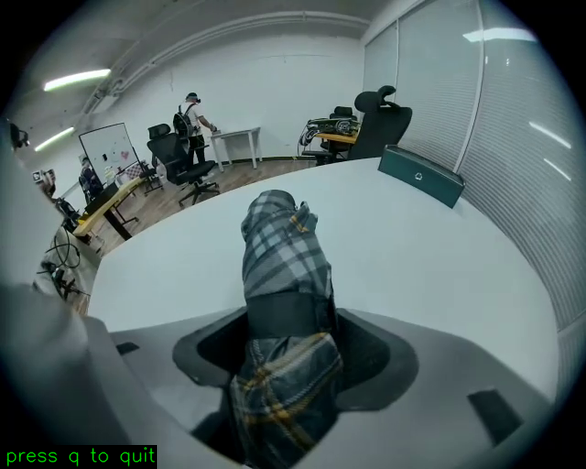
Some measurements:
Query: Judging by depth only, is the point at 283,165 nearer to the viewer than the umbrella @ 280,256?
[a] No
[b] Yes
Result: a
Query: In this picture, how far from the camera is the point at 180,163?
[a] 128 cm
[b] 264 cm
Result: a
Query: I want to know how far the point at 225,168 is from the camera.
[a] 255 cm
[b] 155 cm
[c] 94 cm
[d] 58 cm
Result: a
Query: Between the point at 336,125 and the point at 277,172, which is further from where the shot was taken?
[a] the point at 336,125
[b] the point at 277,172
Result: b
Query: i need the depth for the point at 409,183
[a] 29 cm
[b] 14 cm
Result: a
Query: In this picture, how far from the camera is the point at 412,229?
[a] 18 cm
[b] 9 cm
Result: a
